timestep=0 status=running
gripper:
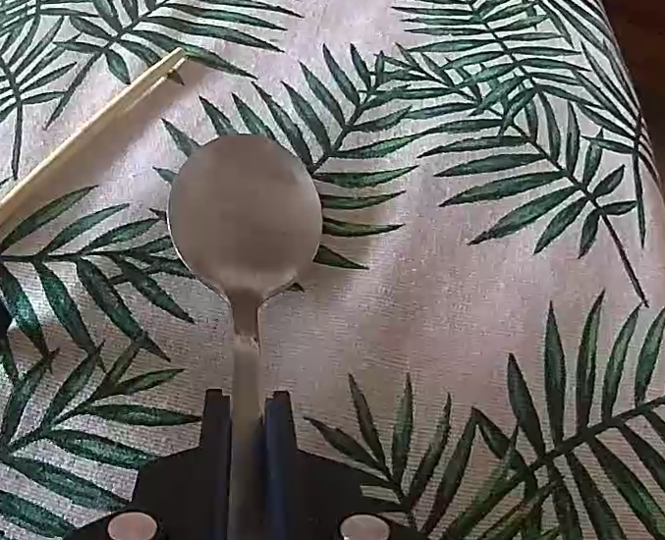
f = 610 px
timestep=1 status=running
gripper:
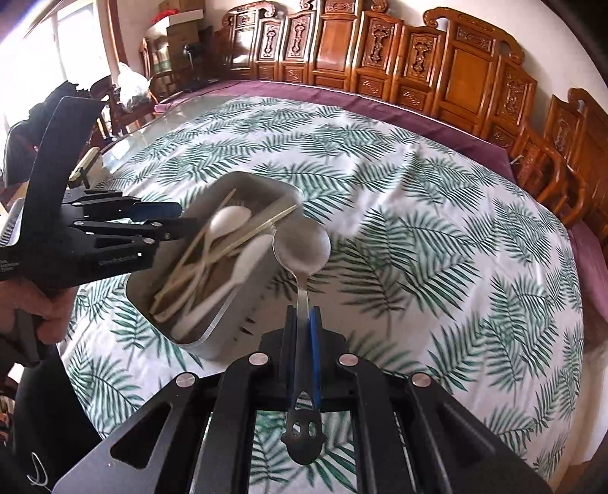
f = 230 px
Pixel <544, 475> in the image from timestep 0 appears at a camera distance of 6 in.
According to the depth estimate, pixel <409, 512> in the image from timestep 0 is 5 in from the camera.
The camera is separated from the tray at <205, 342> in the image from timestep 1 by 7 in.
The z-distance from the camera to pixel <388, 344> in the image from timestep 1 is 8 in.
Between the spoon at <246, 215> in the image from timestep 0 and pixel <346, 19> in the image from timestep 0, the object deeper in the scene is pixel <346, 19> in the image from timestep 0.
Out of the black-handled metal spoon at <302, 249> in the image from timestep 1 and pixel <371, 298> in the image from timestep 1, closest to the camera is the black-handled metal spoon at <302, 249> in the image from timestep 1.
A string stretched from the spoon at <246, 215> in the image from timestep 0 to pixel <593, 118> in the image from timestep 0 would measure 6 in.
